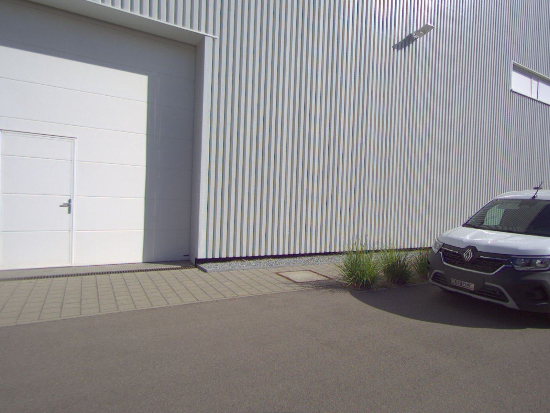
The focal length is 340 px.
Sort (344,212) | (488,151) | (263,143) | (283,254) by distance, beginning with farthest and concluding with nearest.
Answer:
1. (488,151)
2. (344,212)
3. (283,254)
4. (263,143)

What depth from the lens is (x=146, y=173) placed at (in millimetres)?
6840

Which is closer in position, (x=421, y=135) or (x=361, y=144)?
(x=361, y=144)

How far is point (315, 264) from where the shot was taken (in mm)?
7300

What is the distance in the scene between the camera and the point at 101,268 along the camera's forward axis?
6.47 metres

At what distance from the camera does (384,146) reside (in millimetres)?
9227

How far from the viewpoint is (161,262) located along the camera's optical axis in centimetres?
709

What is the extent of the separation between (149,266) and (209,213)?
148 cm

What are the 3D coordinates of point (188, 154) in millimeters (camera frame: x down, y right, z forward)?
(-1059, -1831, 7255)

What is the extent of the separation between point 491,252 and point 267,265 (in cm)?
398

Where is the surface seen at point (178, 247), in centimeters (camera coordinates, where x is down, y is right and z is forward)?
(83, -203, 724)

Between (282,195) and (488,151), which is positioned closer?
(282,195)

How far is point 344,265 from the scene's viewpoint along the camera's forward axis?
5770 millimetres

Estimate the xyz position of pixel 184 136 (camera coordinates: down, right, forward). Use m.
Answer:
(-1.41, -1.90, 7.21)

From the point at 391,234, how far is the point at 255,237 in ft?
14.0

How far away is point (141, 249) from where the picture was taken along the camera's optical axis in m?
6.87

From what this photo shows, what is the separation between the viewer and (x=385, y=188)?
30.4 feet

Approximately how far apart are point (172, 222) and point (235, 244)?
4.58 feet

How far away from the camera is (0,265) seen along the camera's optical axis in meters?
5.81

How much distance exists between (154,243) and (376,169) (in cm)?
585

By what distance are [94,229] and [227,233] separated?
97.1 inches

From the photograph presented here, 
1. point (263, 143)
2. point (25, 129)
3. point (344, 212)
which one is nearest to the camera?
point (25, 129)

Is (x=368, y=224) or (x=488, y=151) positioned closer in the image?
(x=368, y=224)
